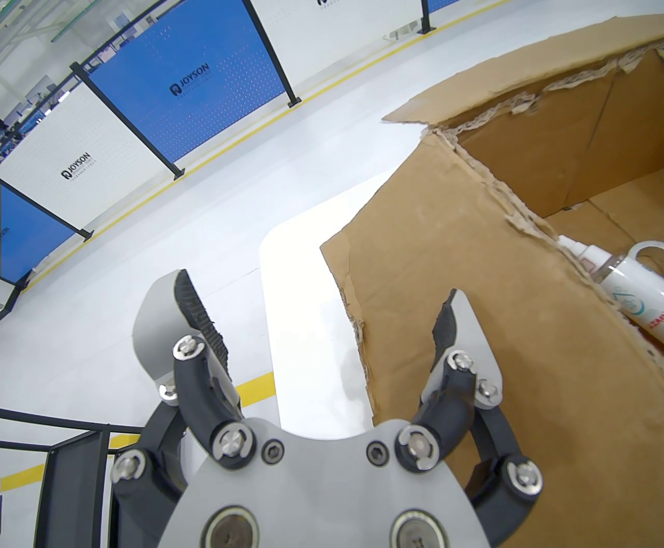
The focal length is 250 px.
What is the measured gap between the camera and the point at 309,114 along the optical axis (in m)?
2.144

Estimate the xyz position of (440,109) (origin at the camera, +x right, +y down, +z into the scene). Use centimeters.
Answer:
(8.7, -12.6, 17.7)

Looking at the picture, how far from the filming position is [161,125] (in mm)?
2280

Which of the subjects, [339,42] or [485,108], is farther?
[339,42]

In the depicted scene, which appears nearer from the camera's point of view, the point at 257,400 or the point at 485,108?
the point at 485,108

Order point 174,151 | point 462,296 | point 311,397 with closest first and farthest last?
point 462,296
point 311,397
point 174,151

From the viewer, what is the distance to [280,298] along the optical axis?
1.123ft

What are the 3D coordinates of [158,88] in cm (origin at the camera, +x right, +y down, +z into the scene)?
(-144.8, -168.7, 206.4)

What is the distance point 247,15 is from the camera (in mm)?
1857

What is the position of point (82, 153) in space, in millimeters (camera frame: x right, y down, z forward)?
(-2343, -1227, 2238)

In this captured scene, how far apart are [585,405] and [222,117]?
3.037 meters

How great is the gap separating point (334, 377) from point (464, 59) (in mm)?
2533

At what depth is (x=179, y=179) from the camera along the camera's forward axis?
250.2 centimetres

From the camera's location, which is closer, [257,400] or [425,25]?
[257,400]

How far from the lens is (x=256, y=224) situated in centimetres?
162.5

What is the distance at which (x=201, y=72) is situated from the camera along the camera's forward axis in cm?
206.4

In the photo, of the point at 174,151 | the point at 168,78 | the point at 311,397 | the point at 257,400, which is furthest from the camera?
the point at 174,151

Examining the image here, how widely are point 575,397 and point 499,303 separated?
44 millimetres

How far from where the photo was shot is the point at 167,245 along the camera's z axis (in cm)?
192.4

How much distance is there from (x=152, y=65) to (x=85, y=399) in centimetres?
257.4

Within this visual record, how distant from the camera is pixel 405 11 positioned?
211.9 cm

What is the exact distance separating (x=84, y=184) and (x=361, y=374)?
351.4cm

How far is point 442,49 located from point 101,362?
348.0 centimetres
